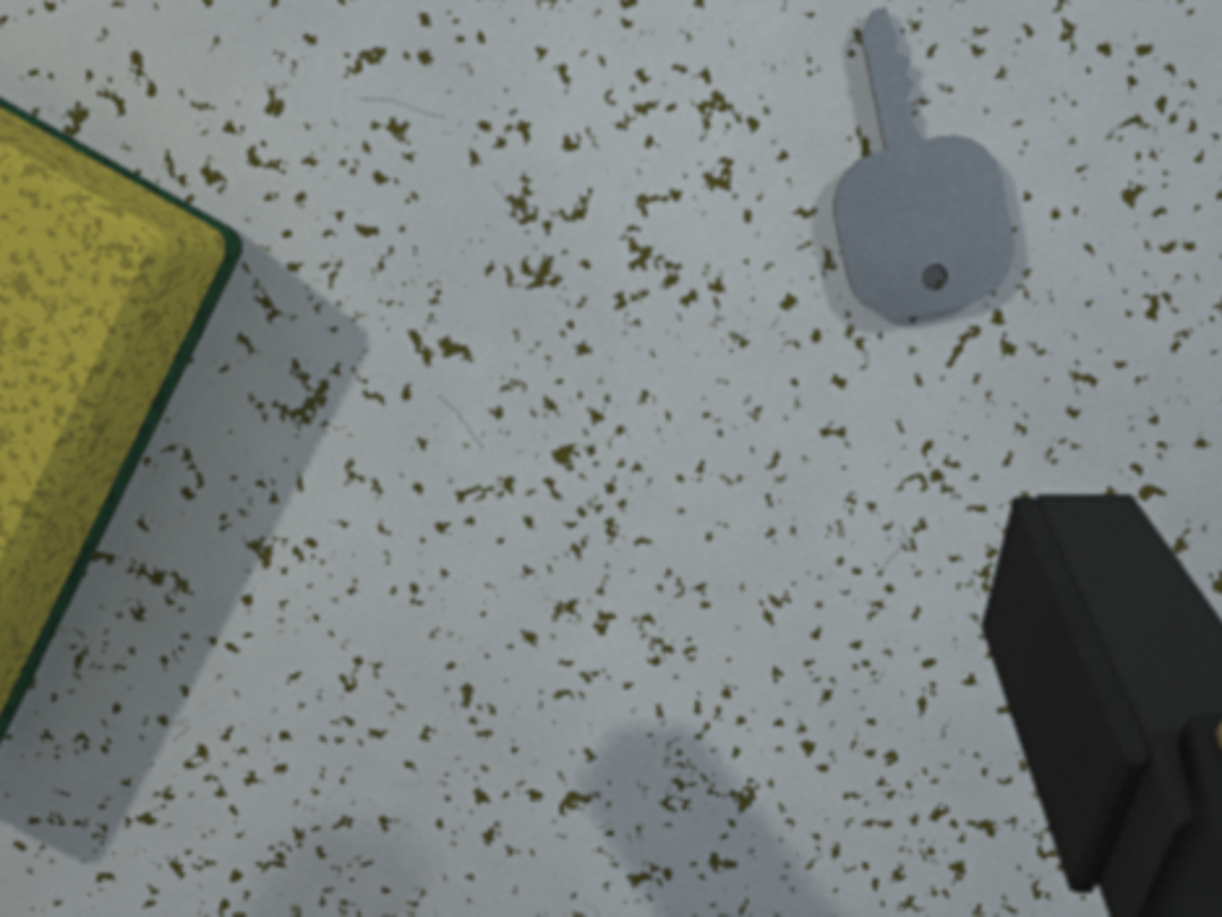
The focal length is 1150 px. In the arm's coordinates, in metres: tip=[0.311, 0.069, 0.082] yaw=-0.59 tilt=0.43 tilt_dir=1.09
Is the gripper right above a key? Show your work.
Key: pixel (917, 202)
Going straight down, the gripper lands at: (561, 414)
Offset right in the image ~ 0.053 m
Offset up in the image ~ 0.033 m
Image right, in the arm's axes = (cos(yaw), sin(yaw)) = (cos(-0.59), sin(-0.59)) = (0.831, -0.556)
Image up, in the arm's axes = (-sin(yaw), cos(yaw)) = (0.556, 0.831)
Move = offset right * image right + offset up * image up = 0.053 * (0.831, -0.556) + 0.033 * (0.556, 0.831) = (0.062, -0.002) m
Target = tip + move = (0.311, 0.069) + (0.062, -0.002) = (0.373, 0.067) m
Distance to move = sqrt(0.062**2 + (-0.002)**2) = 0.062 m
Lined up (within 0.02 m)? 0.062 >= 0.02, so no
